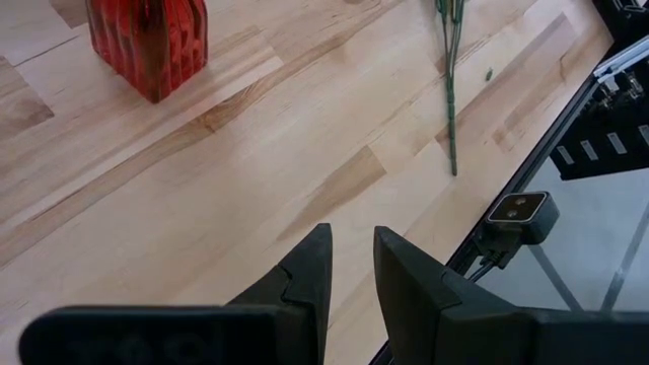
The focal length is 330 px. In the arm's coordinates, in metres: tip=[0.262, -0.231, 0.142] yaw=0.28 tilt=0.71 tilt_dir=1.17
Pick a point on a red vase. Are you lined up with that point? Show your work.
Red vase: pixel (147, 42)
Where the gripper would land if it went straight down: (247, 244)
Error right in the image ≈ -0.073 m
Error up in the image ≈ 0.109 m
Image right, in the arm's axes = (cos(yaw), sin(yaw)) = (cos(0.28), sin(0.28)) = (0.961, 0.276)
Image up, in the arm's axes = (-sin(yaw), cos(yaw)) = (-0.276, 0.961)
Move = error right * image right + error up * image up = -0.073 * (0.961, 0.276) + 0.109 * (-0.276, 0.961) = (-0.100, 0.085) m
Target = tip + move = (0.262, -0.231) + (-0.100, 0.085) = (0.162, -0.146) m
Length of the move = sqrt((-0.100)^2 + 0.085^2) = 0.131 m
Lined up (within 0.02 m)? 0.131 >= 0.02, so no
